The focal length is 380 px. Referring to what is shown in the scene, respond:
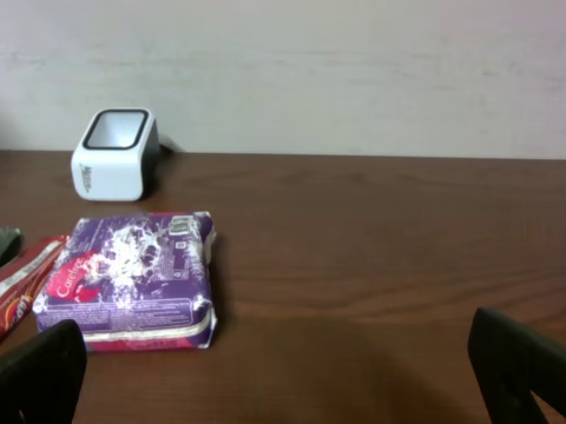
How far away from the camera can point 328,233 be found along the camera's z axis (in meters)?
0.419

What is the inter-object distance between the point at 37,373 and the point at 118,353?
0.768 feet

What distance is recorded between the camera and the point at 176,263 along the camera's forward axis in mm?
284

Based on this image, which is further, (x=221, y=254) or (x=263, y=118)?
(x=263, y=118)

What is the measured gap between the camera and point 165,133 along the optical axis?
59.1cm

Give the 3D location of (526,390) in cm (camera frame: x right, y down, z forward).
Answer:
(5.0, 3.7, 8.0)

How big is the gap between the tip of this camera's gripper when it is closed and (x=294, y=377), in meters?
0.194

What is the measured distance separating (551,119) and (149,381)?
2.060ft

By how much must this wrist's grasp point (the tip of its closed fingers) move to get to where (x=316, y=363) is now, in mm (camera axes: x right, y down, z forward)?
(28, 76, 185)

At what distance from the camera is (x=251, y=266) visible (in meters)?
0.371

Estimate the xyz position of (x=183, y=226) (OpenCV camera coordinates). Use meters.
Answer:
(-0.085, 0.012, 0.322)

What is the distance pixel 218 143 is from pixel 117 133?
16.1cm

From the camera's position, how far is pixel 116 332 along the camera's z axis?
262mm

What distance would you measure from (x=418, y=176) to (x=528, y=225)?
0.151m

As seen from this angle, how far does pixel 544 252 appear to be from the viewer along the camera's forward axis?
0.399 meters

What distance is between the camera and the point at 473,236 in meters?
0.423

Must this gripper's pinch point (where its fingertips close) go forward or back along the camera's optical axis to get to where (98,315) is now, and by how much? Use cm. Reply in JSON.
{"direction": "forward", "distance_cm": 15.8}

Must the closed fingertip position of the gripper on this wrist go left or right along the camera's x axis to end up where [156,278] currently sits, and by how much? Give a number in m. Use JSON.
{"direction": "left", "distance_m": 0.087}

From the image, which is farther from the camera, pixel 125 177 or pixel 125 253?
pixel 125 177

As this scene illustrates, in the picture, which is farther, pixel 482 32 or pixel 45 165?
pixel 45 165

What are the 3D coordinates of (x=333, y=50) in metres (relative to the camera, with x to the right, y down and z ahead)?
(0.068, -0.221, 0.523)

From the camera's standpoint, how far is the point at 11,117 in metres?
0.583

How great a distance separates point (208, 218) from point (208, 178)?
0.196 meters

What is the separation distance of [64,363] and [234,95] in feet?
1.697

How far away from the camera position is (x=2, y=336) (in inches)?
11.42

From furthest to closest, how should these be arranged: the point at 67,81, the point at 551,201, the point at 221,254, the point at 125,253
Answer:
the point at 67,81, the point at 551,201, the point at 221,254, the point at 125,253

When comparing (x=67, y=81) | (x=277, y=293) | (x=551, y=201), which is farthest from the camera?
(x=67, y=81)
